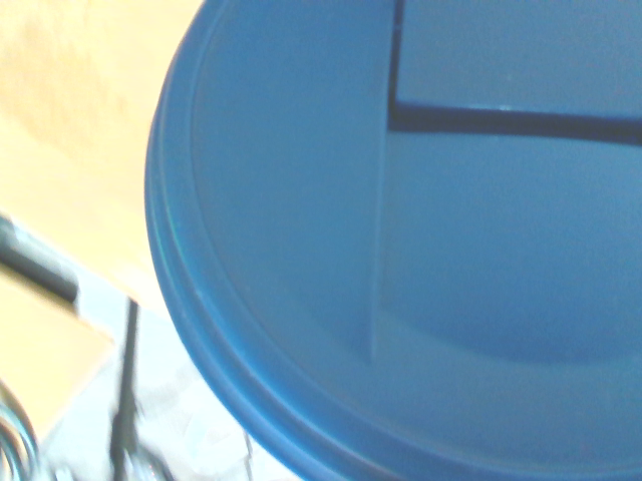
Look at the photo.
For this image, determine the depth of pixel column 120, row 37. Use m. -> 0.334
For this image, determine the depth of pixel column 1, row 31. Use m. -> 0.320
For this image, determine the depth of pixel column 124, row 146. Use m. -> 0.359
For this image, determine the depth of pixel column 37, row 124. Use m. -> 0.345
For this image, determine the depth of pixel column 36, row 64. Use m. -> 0.331
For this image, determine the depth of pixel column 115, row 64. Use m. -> 0.339
